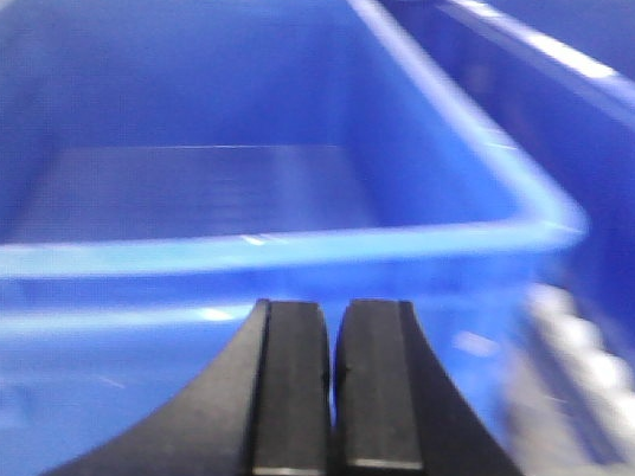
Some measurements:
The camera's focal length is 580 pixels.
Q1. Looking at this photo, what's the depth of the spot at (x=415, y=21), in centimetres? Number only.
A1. 65.0

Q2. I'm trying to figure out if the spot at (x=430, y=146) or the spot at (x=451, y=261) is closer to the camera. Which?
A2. spot at (x=451, y=261)

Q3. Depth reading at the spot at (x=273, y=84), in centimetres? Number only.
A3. 57.5

